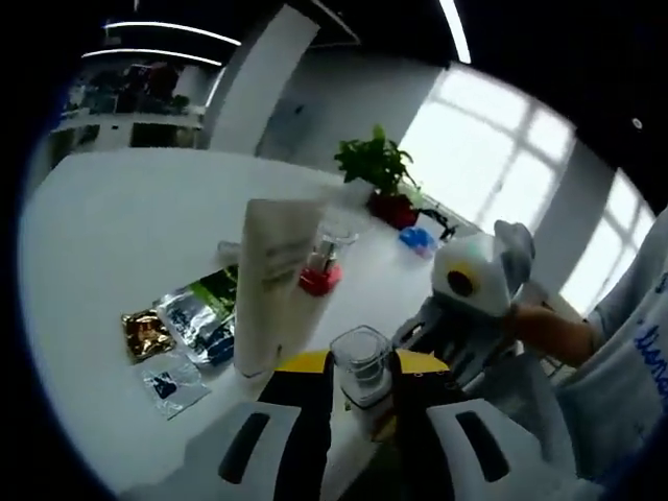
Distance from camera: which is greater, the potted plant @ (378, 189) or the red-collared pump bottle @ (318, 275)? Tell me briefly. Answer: It would be the potted plant.
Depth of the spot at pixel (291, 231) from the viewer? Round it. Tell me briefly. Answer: It's 4 in away.
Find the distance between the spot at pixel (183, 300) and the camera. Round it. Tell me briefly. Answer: Roughly 8 in.
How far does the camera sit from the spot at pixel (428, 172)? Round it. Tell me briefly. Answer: About 81 in.
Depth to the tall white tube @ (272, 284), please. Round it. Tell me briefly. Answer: Depth: 5 in.
